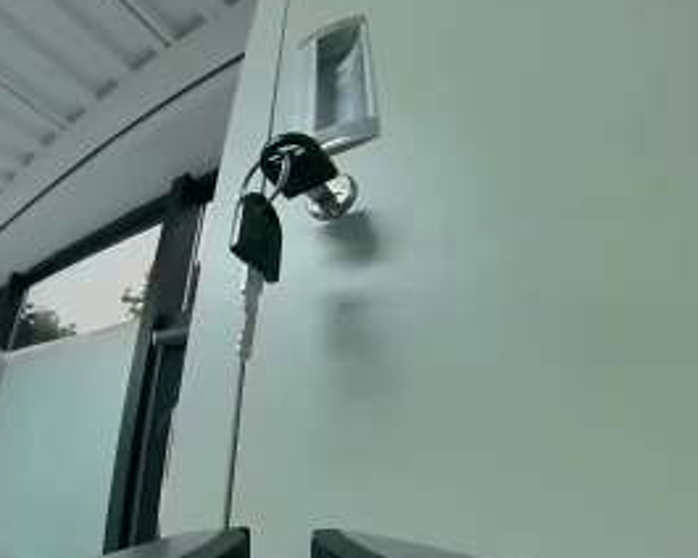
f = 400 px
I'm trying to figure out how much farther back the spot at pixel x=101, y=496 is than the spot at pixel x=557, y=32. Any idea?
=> Approximately 0.945 m
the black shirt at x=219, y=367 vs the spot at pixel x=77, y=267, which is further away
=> No black shirt visible
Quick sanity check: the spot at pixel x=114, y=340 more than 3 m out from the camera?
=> No
